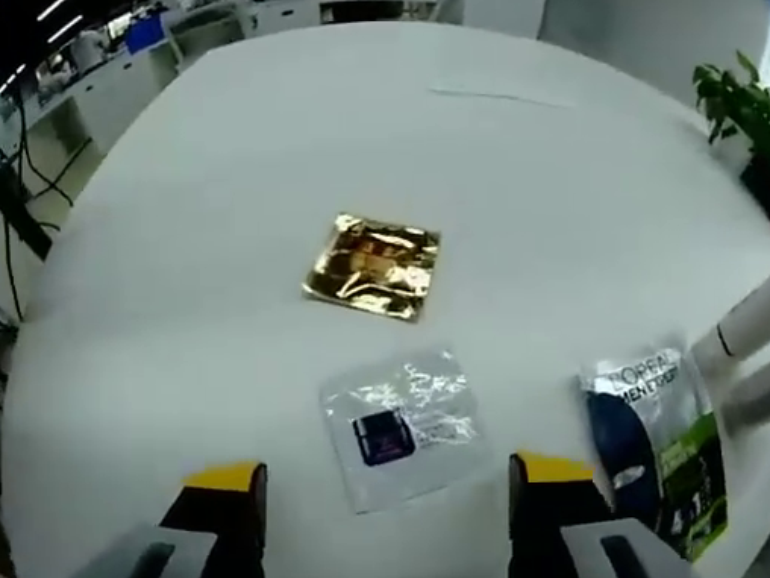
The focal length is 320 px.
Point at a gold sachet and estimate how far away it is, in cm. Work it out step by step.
Position in the image: (375, 266)
Edge pixels: (322, 252), (431, 279)
Size in pixels = sqrt((431 - 322)^2 + (279 - 252)^2) = 112 px
Physical size ≈ 6.4 cm
Depth = focal length * physical size / size in pixels = 320 * 6.4 / 112 = 18.3 cm
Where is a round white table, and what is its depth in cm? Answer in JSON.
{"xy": [223, 176], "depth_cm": 22.7}
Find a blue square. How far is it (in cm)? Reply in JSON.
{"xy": [403, 427], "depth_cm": 13.5}
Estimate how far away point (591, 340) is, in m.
0.153
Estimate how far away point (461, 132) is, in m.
0.256
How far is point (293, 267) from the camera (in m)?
0.178
